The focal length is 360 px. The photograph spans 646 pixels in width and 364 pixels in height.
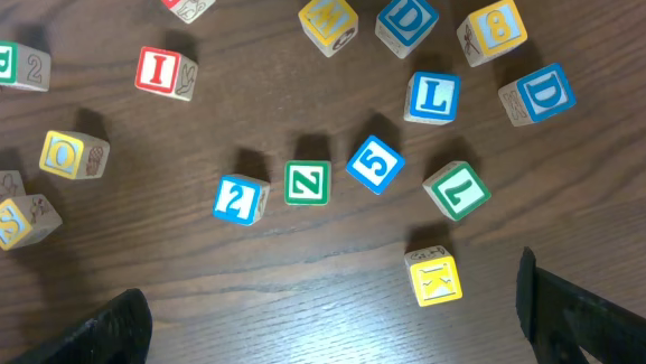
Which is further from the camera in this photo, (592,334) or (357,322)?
(357,322)

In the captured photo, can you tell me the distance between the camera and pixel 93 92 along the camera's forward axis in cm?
29.1

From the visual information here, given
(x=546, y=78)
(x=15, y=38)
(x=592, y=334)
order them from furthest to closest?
(x=15, y=38)
(x=546, y=78)
(x=592, y=334)

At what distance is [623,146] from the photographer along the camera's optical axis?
264 millimetres

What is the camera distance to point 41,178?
29.8 centimetres

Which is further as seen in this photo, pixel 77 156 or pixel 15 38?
pixel 15 38

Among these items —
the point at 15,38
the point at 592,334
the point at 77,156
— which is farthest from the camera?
the point at 15,38

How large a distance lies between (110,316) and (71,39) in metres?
0.299

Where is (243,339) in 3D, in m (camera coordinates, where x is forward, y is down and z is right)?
(0.293, 0.127, -0.064)

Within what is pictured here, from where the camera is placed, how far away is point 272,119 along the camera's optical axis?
0.281 m

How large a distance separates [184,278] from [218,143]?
11.2 cm

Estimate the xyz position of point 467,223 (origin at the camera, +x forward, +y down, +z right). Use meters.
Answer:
(0.275, 0.031, 0.110)

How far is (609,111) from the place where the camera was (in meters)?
0.263

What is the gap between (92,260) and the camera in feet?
0.980

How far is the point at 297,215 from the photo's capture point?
0.933 ft

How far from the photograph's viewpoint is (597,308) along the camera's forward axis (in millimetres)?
70

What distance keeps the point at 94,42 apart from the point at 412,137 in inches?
10.38

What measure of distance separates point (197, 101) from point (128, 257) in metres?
0.139

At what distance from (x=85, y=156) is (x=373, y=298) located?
0.242 metres

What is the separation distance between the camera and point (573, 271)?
27.1cm

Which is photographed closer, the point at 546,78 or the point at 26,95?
the point at 546,78

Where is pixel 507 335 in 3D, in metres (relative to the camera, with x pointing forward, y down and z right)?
(0.278, 0.118, 0.142)
